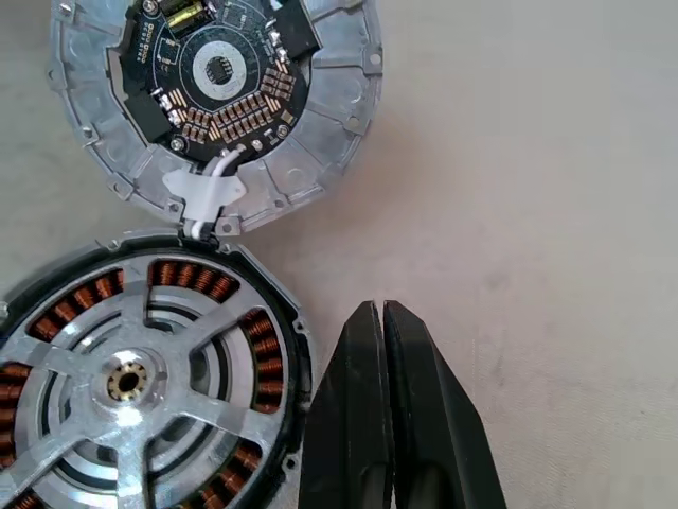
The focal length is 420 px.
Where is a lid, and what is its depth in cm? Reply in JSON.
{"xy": [184, 92], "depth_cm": 12.0}
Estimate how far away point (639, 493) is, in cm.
10.9
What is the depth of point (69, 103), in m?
0.12
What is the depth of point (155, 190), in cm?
12.4
